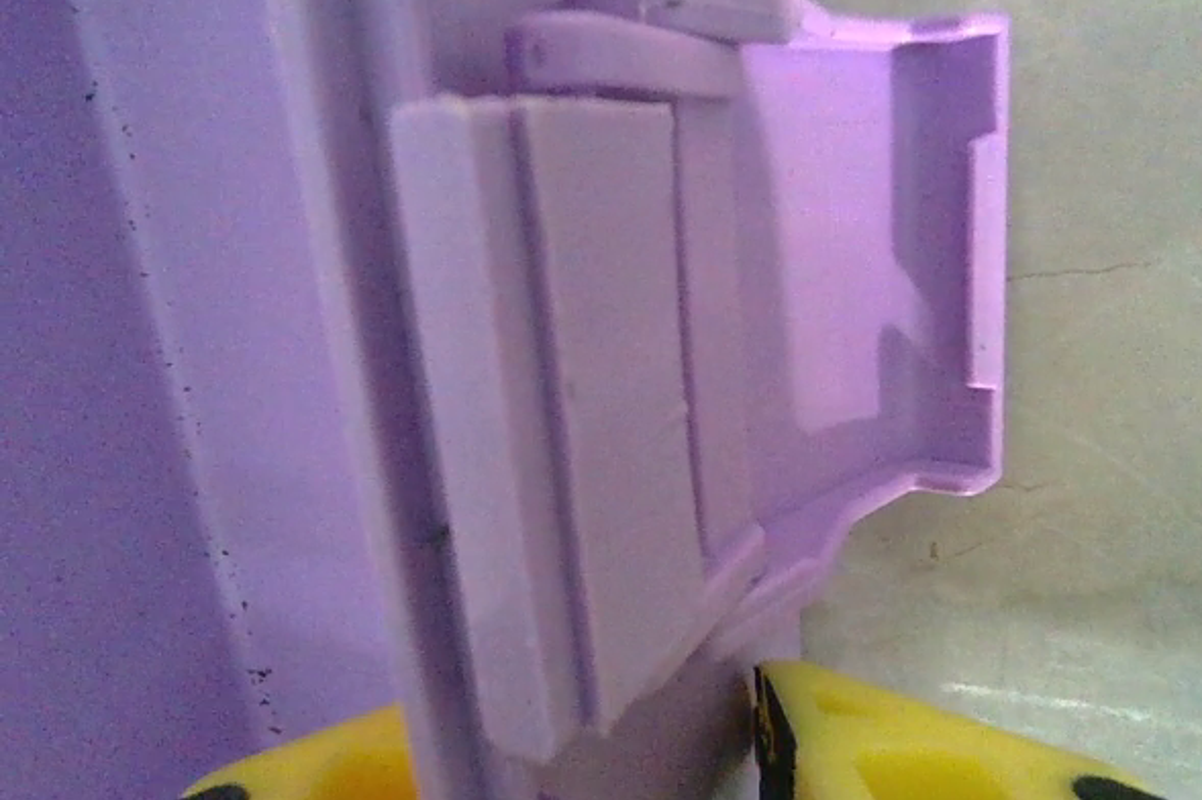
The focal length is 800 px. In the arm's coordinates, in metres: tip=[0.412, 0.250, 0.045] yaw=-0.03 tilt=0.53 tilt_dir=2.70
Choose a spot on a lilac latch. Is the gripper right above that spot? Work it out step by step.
Lilac latch: pixel (817, 274)
Where the gripper would land: (752, 588)
Gap right in the picture ≈ 0.013 m
Gap up in the picture ≈ 0.048 m
Picture right, in the arm's axes = (cos(yaw), sin(yaw)) = (cos(-0.03), sin(-0.03)) = (1.000, -0.030)
Picture up, in the arm's axes = (-sin(yaw), cos(yaw)) = (0.030, 1.000)
Move = gap right · picture right + gap up · picture up = 0.013 · (1.000, -0.030) + 0.048 · (0.030, 1.000) = (0.014, 0.048) m
New position = tip + move = (0.412, 0.250) + (0.014, 0.048) = (0.426, 0.298) m
Length of the move = √(0.014² + 0.048²) = 0.050 m
Lined up (within 0.02 m)? 0.050 ≥ 0.02, so no
